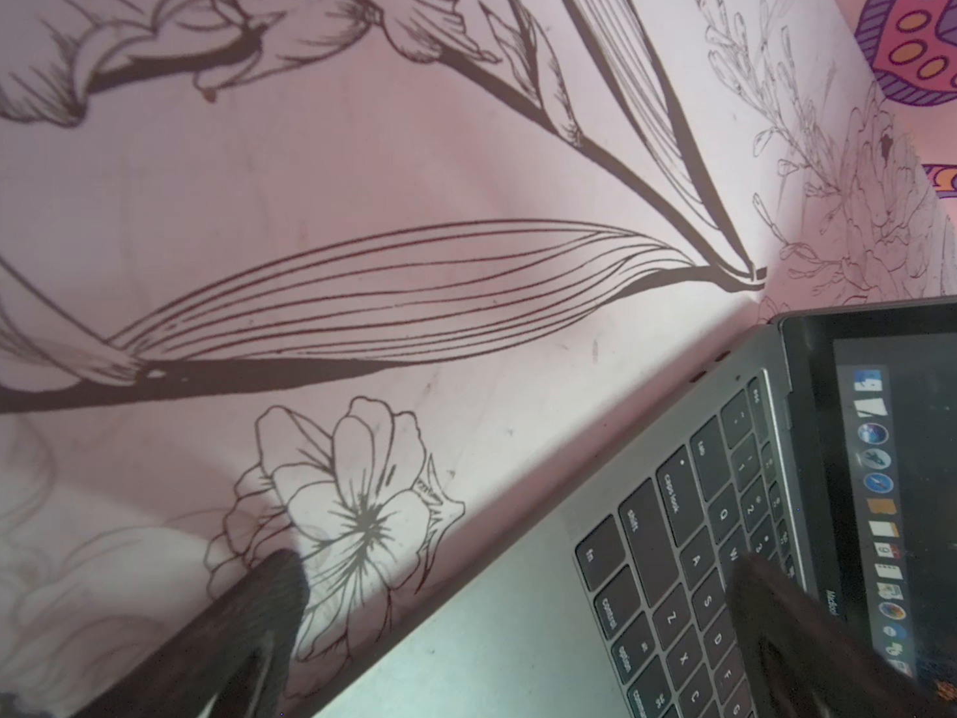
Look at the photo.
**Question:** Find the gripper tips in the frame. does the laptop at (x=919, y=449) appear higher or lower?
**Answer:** higher

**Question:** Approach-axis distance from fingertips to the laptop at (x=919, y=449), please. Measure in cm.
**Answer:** 6.6

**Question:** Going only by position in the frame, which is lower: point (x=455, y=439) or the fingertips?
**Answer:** the fingertips

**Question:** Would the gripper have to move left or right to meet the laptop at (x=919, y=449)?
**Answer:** right

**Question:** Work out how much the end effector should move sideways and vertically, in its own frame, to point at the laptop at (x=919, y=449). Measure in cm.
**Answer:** 15.1 right, 2.4 down

